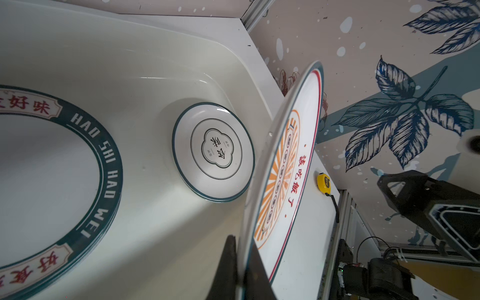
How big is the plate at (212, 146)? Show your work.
Real size ≈ 18.1 cm
Edge pixels: (193, 105), (233, 199)
Size in pixels = √((233 - 193)² + (199 - 105)²) = 102 px
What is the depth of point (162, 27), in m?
0.248
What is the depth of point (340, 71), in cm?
52.1
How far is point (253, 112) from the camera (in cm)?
36.9
